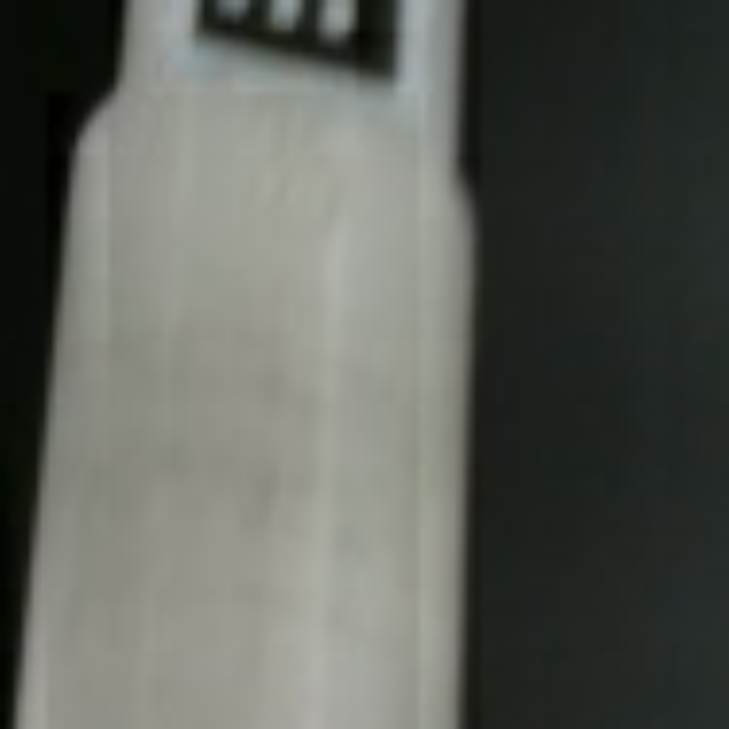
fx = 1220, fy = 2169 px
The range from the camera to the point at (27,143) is 14.4 cm.
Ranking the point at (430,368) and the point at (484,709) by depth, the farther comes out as the point at (484,709).
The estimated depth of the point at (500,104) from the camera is 15.5 cm.
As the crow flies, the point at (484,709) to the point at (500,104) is 4.1 cm.
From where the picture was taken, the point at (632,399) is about 15.5 cm away.
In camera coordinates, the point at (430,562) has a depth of 11.3 cm.
